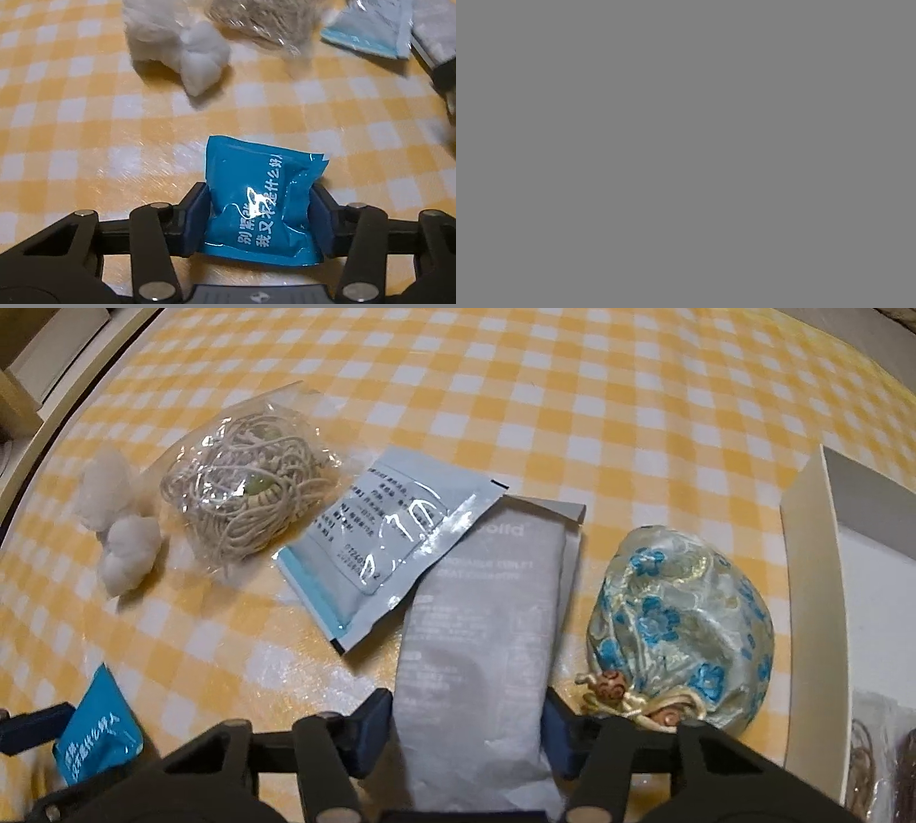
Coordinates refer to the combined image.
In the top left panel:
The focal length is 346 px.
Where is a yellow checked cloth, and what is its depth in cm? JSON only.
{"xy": [74, 96], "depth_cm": 20.8}
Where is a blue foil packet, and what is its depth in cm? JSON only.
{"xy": [259, 189], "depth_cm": 14.9}
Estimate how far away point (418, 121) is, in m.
0.216
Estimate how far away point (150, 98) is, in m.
0.212
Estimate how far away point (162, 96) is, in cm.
21.3
